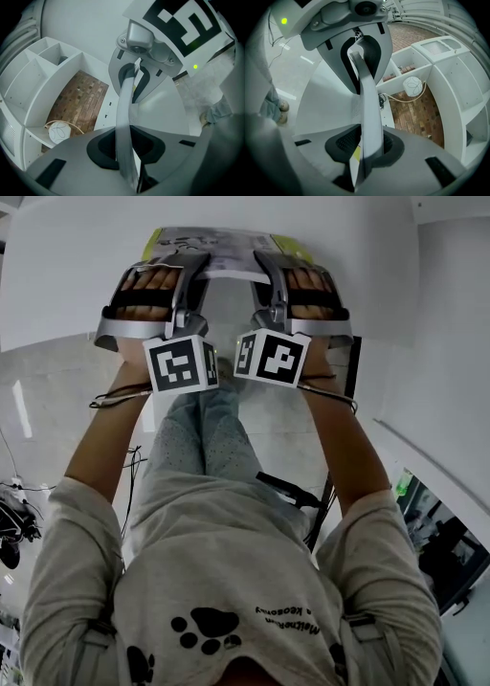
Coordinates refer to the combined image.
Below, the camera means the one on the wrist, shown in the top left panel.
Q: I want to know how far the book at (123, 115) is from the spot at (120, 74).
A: The real-world distance between the book at (123, 115) and the spot at (120, 74) is approximately 7.0 centimetres.
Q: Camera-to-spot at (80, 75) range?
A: The estimated depth of the spot at (80, 75) from the camera is 59.5 centimetres.
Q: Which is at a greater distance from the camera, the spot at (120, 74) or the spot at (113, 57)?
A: Depth comparison of the spot at (120, 74) and the spot at (113, 57): the farther is the spot at (120, 74).
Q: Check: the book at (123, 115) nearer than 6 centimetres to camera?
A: No
